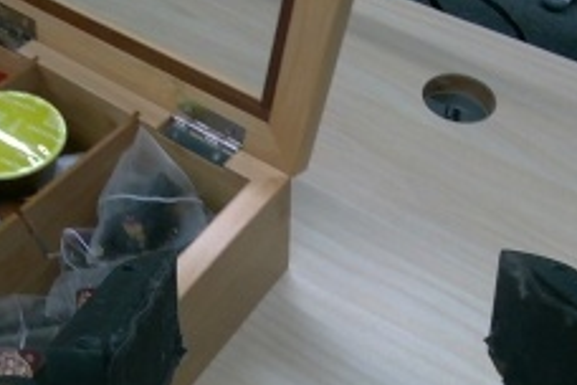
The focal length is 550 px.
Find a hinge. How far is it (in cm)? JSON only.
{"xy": [201, 130], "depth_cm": 25.0}
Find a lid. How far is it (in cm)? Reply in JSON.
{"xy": [203, 24], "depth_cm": 41.6}
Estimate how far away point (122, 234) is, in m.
0.23
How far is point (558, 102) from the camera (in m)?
0.37
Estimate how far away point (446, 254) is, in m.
0.30
